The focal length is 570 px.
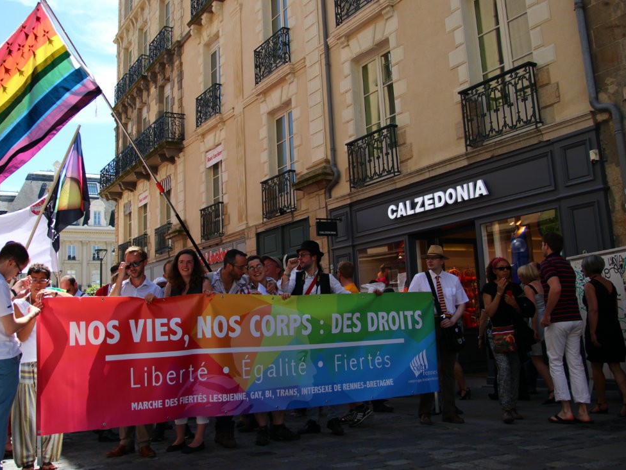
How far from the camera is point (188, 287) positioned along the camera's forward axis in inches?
221

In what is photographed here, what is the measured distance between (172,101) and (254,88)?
6671mm

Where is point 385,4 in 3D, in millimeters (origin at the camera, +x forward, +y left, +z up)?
(11394, -1424, 4541)

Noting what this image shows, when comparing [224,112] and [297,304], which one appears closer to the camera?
[297,304]

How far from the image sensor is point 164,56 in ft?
69.4

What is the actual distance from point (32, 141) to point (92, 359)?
9.94ft

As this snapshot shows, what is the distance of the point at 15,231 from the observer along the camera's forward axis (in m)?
7.25

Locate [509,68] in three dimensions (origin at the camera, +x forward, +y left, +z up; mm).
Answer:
(9453, -3157, 2683)

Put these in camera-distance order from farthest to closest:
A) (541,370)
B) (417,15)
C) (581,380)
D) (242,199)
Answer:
(242,199) → (417,15) → (541,370) → (581,380)

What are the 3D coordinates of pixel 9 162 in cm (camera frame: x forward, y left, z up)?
(623, 341, 81)

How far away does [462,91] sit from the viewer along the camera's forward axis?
383 inches

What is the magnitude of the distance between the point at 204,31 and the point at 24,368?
1617 centimetres

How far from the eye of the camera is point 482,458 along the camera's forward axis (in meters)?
4.50

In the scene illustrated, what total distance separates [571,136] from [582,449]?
4.93 m

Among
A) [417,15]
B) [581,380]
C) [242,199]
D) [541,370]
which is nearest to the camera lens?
[581,380]

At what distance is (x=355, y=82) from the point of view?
12.4 meters

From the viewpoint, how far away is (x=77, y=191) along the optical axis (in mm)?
8303

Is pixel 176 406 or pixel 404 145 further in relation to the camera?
pixel 404 145

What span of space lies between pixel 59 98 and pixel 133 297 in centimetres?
298

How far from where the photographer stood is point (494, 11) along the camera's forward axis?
9.80m

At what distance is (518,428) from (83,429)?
407 centimetres

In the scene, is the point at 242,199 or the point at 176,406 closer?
the point at 176,406

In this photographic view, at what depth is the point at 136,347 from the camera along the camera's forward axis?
4.85 meters
